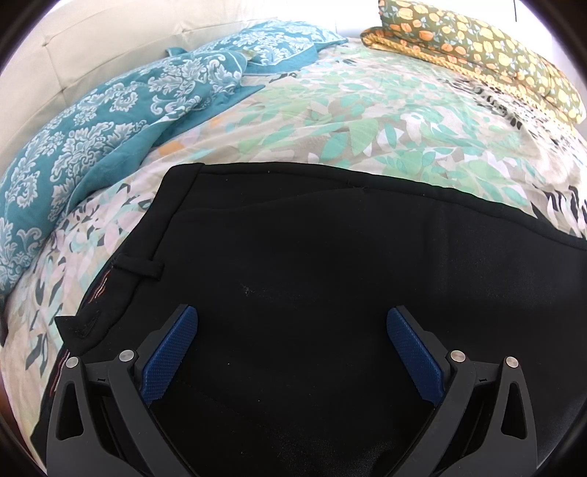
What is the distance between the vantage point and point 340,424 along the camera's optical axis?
0.07 meters

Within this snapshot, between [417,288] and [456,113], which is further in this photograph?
[456,113]

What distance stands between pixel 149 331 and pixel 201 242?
62 mm

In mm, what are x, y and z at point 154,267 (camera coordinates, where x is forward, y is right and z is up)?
(120, -83, -15)

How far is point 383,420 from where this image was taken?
0.07 m

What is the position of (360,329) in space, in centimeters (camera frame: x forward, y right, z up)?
(9.8, 3.3, -4.1)

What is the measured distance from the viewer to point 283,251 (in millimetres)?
122

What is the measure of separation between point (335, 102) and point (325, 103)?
0.02 meters

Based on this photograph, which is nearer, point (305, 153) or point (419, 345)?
point (419, 345)

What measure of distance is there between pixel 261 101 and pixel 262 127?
0.330 ft

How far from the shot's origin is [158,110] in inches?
10.97

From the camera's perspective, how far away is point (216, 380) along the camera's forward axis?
8.8 cm

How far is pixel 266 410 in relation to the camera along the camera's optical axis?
0.08 meters

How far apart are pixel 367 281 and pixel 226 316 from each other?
72mm

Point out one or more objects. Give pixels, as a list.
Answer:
- headboard (109, 44)
- teal damask pillows (109, 121)

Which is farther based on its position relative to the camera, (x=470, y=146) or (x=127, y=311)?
(x=470, y=146)

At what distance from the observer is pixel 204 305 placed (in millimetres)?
109

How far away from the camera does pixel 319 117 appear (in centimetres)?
23.2
